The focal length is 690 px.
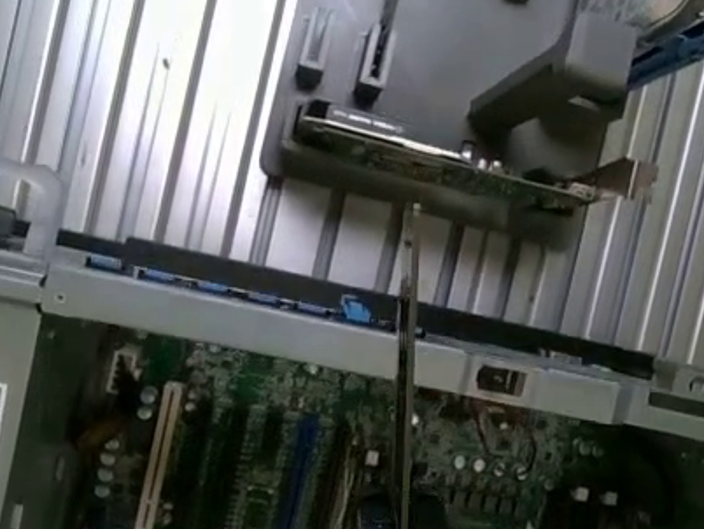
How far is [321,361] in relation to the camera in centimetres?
25.3

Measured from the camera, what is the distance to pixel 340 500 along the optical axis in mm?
406

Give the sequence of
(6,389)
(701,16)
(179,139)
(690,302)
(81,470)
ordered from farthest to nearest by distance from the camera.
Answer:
1. (690,302)
2. (179,139)
3. (81,470)
4. (701,16)
5. (6,389)

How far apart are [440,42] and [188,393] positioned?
0.257 m

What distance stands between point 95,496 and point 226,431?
0.082 m

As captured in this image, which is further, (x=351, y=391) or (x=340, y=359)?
(x=351, y=391)

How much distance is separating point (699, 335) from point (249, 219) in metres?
0.306

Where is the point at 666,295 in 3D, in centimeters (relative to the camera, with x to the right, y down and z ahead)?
(20.8, 2.1, 45.7)

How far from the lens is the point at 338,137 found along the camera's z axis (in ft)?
1.173

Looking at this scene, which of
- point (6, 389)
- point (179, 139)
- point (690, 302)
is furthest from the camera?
point (690, 302)

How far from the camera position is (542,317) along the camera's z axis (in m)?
0.442

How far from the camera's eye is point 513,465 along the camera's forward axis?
1.393 feet

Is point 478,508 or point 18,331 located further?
point 478,508

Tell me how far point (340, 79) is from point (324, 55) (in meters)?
0.019

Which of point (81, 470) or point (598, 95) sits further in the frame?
point (81, 470)

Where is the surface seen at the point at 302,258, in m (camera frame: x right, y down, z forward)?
(-0.030, -0.003, 0.416)

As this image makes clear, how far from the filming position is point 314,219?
419 mm

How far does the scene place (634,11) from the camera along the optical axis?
36.7 cm

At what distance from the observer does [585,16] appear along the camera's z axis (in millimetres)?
307

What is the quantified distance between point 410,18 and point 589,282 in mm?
200

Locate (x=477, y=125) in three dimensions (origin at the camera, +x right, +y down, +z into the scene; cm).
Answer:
(7.7, -8.5, 43.3)

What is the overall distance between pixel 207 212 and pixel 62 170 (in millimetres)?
84

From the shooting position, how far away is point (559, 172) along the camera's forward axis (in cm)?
44.1
